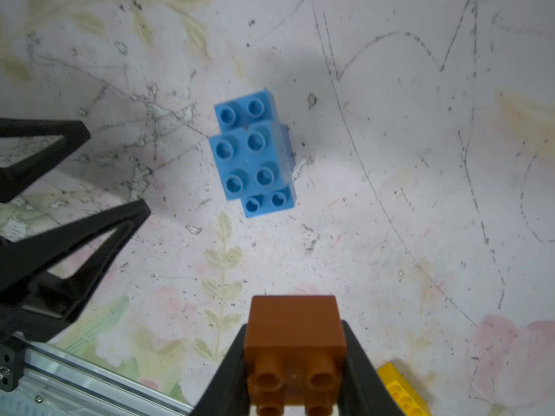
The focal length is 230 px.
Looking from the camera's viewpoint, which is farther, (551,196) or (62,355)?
(62,355)

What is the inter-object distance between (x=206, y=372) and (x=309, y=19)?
1.075ft

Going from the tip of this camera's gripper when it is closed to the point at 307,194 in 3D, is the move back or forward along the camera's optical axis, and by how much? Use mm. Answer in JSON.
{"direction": "forward", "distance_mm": 99}

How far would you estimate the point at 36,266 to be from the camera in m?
0.117

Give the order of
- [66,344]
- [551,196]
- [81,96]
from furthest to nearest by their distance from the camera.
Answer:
[66,344] → [81,96] → [551,196]

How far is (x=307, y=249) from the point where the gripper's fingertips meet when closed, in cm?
11.6

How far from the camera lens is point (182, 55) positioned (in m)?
0.181

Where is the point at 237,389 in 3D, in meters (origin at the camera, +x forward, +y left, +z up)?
(0.068, 0.011, -0.048)

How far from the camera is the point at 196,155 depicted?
0.201 m

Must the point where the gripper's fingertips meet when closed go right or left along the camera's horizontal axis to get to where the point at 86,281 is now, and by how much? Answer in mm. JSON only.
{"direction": "left", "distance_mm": 125}

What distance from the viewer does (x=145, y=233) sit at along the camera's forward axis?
0.229m

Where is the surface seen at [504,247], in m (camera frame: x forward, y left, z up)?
(0.182, -0.188, -0.031)

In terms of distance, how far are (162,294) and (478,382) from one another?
12.77 inches

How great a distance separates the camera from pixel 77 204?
231mm

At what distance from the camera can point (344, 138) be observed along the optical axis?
17.9 centimetres

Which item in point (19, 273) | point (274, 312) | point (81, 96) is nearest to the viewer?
point (274, 312)

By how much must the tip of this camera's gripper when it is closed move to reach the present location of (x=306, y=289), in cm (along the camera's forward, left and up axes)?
(12.4, -2.1, -2.2)

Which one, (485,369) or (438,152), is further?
(485,369)

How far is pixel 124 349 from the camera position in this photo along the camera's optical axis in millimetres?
274

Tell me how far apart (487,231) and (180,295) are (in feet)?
0.928

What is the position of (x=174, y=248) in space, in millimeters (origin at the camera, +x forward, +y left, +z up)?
(229, 97, -36)

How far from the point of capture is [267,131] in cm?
11.2

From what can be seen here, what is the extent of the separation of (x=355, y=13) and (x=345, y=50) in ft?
0.071

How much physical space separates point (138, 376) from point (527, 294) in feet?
1.323

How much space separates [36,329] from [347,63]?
0.793 feet

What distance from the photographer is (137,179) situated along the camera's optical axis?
215 mm

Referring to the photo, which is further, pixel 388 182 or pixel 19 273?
pixel 388 182
